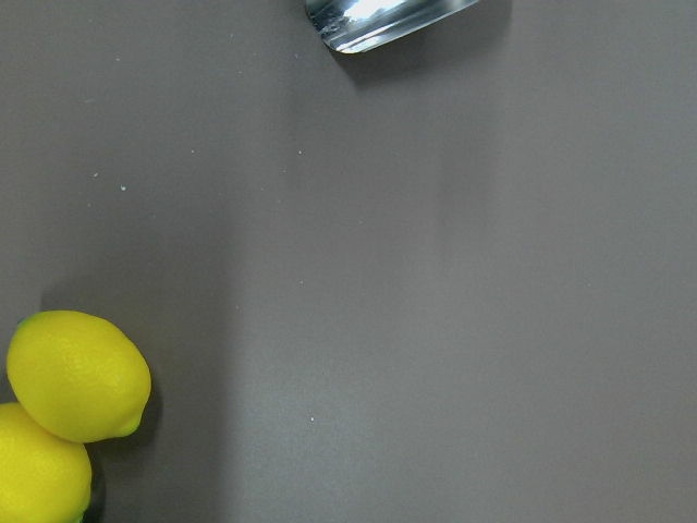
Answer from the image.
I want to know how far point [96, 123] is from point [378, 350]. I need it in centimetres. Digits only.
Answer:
24
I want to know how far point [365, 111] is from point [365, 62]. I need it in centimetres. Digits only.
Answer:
3
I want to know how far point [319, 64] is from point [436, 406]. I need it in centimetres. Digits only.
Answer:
24
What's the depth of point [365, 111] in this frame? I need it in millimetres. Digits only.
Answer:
330
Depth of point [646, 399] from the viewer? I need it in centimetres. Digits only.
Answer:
35
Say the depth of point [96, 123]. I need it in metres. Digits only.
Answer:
0.33
